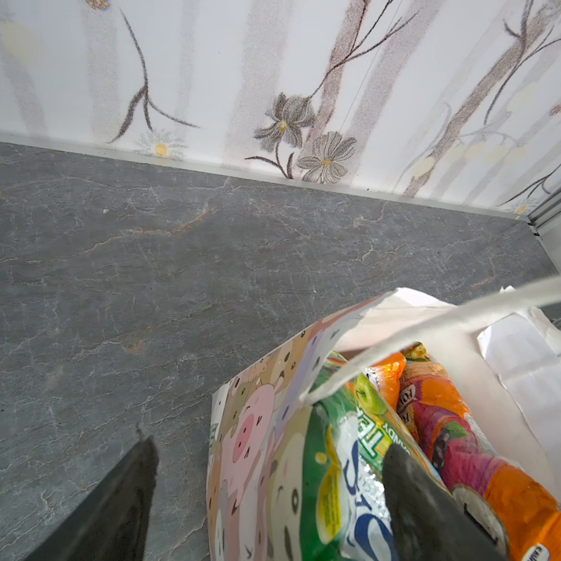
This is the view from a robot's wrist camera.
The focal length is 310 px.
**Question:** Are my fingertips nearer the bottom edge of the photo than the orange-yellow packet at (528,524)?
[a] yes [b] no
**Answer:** b

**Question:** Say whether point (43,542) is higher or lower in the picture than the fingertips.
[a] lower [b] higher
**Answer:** a

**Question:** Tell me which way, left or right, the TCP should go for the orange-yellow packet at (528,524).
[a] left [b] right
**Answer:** b

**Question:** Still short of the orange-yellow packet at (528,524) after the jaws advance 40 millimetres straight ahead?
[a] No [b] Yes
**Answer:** a

